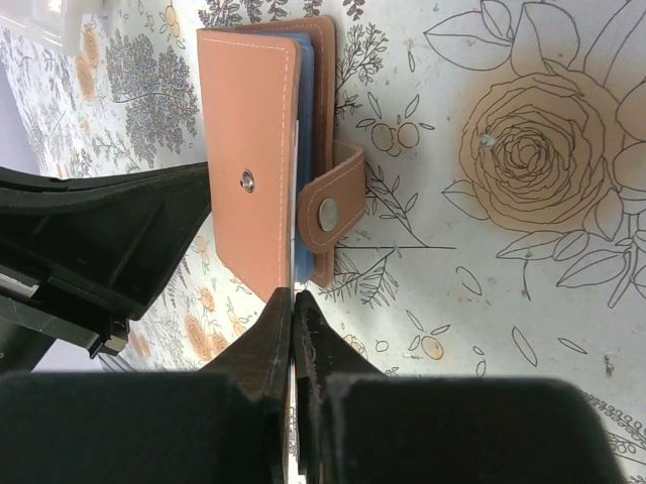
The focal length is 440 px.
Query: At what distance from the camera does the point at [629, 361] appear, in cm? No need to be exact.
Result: 11 centimeters
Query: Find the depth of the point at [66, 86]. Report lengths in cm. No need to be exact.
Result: 40 centimeters
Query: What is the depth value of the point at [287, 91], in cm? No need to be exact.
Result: 14 centimeters
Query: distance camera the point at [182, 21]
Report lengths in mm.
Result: 217 millimeters
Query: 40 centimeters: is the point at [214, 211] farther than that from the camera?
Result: no
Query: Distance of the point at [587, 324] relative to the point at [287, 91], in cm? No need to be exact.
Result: 11 centimeters
